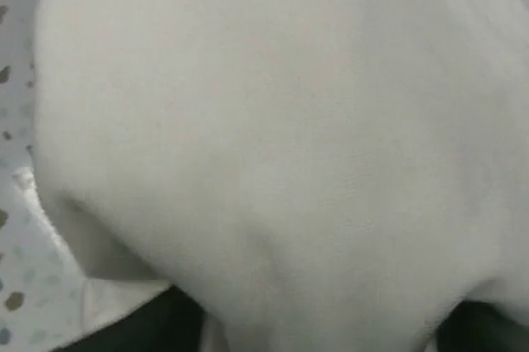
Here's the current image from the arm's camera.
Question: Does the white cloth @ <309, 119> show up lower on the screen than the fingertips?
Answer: no

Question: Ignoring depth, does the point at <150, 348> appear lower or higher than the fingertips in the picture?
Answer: lower

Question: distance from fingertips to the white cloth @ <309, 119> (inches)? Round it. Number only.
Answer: 2

